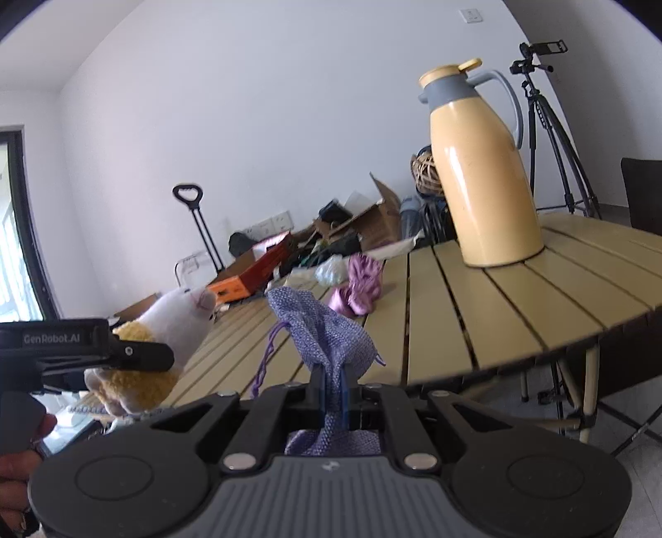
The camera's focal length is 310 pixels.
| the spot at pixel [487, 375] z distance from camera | 206 millimetres |
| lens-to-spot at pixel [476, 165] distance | 366 millimetres |
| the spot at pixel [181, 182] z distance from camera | 1419 millimetres |
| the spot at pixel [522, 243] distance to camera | 378 millimetres |
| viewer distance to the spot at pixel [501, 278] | 356 millimetres |
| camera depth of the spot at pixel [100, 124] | 1380 millimetres |
